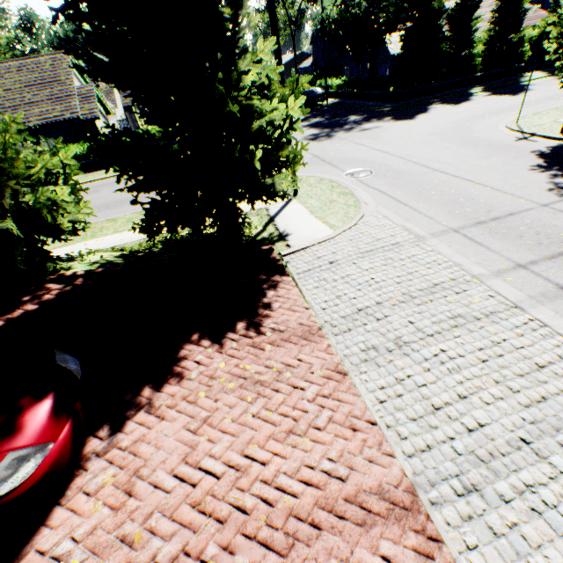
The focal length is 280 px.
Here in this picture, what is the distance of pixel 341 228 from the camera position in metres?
8.07

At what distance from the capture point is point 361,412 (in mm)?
3939

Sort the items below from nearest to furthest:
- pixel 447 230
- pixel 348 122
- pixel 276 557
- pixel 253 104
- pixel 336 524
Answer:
pixel 276 557
pixel 336 524
pixel 253 104
pixel 447 230
pixel 348 122

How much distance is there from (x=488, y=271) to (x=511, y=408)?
312 centimetres

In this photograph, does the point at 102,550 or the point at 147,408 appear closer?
the point at 102,550

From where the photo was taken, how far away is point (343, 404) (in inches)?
159

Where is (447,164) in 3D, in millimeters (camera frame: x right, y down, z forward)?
(6484, -4558, 11008)

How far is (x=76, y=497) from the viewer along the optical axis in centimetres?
314

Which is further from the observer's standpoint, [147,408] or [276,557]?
[147,408]

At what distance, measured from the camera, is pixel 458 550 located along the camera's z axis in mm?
2750

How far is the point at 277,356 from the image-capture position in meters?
4.76

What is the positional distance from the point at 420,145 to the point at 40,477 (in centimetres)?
1645

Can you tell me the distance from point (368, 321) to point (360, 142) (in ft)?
45.4

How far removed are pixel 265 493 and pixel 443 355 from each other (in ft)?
10.6

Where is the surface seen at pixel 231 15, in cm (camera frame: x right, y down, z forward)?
(-92, -494, 523)

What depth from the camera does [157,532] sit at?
114 inches

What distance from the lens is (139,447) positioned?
11.7ft

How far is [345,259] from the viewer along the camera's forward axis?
688 centimetres

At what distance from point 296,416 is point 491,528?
226 cm

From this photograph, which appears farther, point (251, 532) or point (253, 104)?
point (253, 104)

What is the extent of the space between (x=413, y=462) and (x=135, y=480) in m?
3.29

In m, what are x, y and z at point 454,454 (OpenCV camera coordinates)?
(2.07, 2.07, 3.37)

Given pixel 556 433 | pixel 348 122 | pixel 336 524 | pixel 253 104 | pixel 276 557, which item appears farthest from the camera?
pixel 348 122
